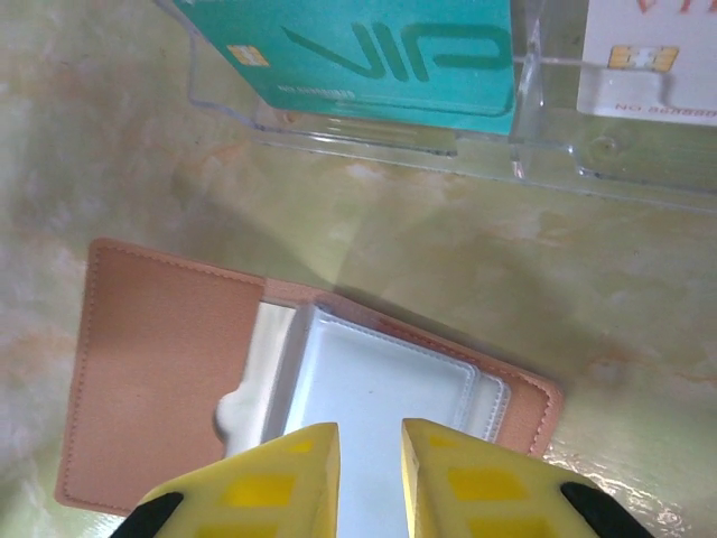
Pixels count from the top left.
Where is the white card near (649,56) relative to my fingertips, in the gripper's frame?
5.4 cm to the right, 7.4 cm up and 2.4 cm forward
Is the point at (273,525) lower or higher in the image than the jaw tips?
lower
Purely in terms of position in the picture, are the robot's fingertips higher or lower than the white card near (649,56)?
lower
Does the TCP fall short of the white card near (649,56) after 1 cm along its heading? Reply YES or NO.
YES
